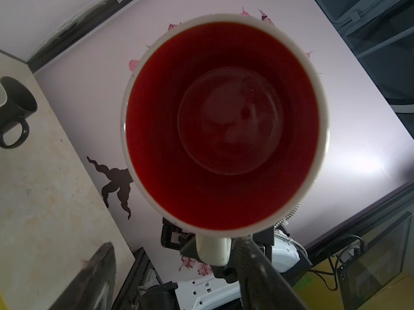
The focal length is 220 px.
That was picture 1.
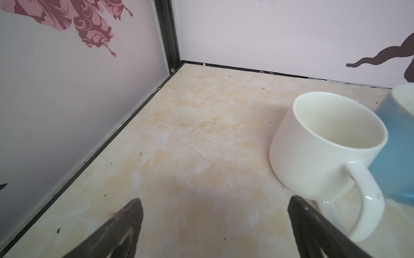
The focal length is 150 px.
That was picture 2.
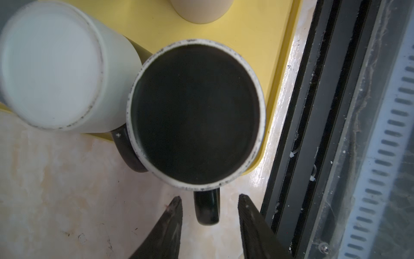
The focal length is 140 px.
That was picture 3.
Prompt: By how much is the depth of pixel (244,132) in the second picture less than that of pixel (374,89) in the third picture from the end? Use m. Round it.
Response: 0.54 meters

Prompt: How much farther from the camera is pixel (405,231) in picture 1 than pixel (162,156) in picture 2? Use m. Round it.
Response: 0.46 meters

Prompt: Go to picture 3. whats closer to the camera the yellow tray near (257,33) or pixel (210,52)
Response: pixel (210,52)

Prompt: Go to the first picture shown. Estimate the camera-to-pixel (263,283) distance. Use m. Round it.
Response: 0.08 meters

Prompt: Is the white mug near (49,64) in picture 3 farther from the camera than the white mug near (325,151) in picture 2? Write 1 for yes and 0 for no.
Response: 0

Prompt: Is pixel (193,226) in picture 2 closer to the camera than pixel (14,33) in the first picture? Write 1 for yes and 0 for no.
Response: 1

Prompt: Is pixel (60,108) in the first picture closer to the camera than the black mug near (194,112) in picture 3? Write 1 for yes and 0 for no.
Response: 0

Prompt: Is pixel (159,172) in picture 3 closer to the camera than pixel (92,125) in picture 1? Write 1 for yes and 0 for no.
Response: 1

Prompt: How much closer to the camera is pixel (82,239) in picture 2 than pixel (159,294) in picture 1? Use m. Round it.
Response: 0.27 meters

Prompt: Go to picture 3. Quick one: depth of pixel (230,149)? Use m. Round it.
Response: 0.08 meters

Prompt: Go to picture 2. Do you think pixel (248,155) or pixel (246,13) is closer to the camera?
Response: pixel (248,155)

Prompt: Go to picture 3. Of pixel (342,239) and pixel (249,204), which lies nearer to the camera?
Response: pixel (249,204)

